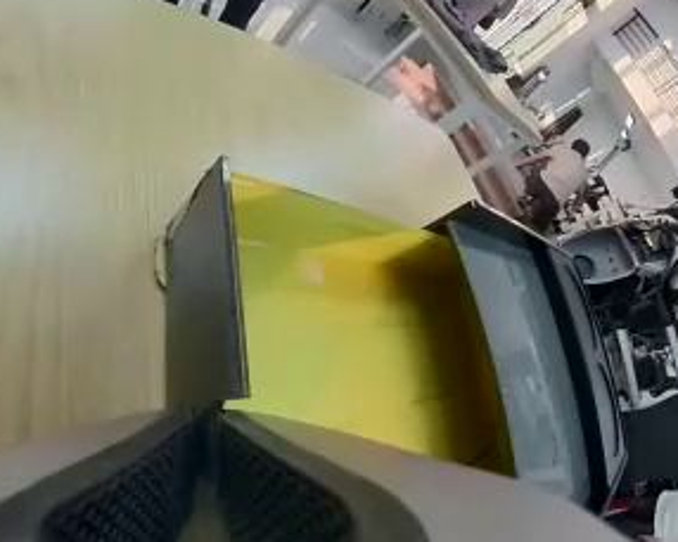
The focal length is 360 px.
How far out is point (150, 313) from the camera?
0.515 meters

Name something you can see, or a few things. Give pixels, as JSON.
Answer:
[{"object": "box", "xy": [544, 353]}, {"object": "yellow drawer floor", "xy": [356, 318]}]

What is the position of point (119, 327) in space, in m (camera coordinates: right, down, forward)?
(-0.317, 0.092, 0.468)

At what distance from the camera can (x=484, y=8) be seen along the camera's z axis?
30.693 ft

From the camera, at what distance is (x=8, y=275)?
0.365m

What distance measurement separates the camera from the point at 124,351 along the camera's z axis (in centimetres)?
46.3

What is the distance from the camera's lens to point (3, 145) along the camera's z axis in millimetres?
400

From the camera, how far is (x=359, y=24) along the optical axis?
25.529ft

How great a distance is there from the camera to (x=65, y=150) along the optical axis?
0.481 metres

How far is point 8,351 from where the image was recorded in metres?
0.341
